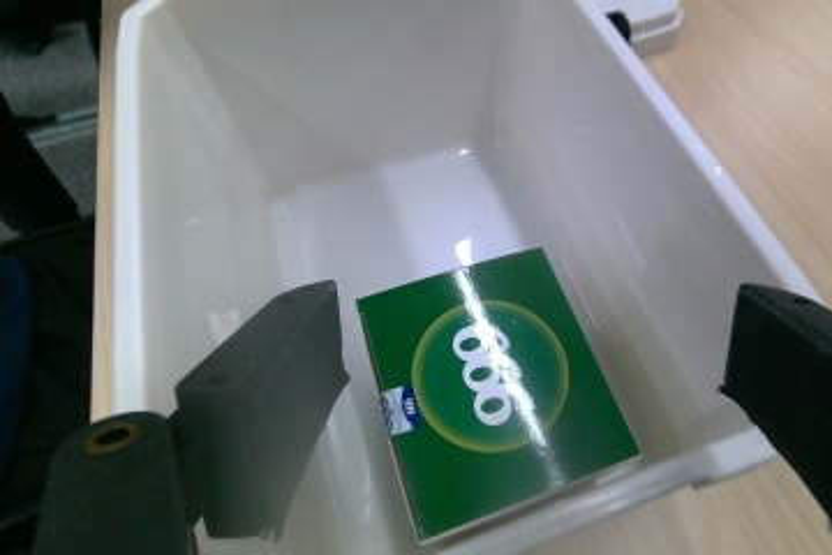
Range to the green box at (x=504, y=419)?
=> The camera is 0.166 m from the green box at (x=504, y=419).
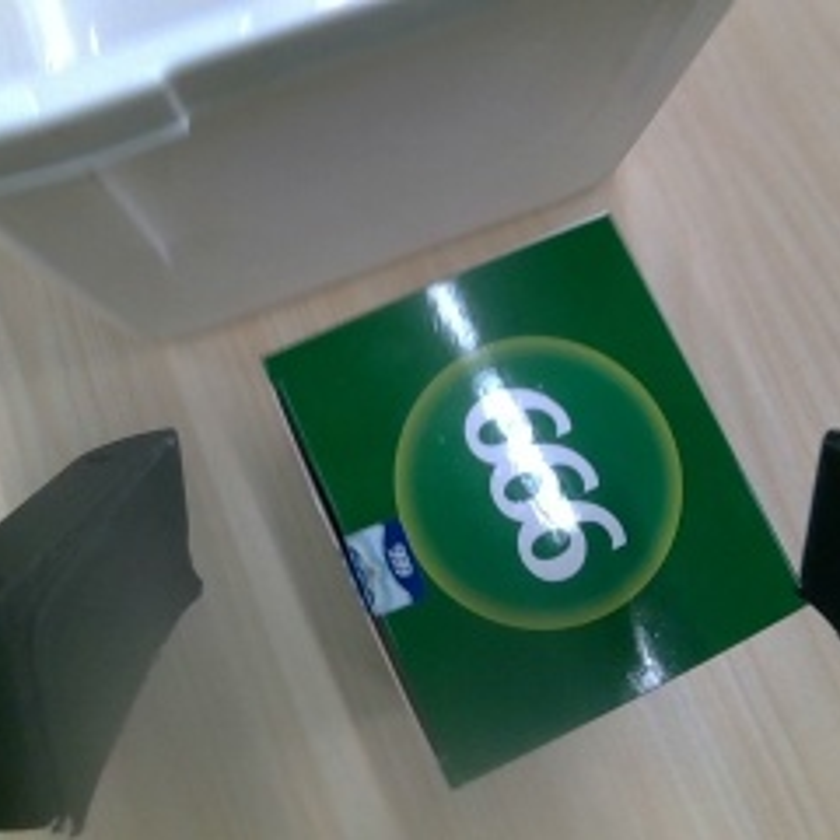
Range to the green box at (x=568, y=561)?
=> The camera is 0.136 m from the green box at (x=568, y=561).
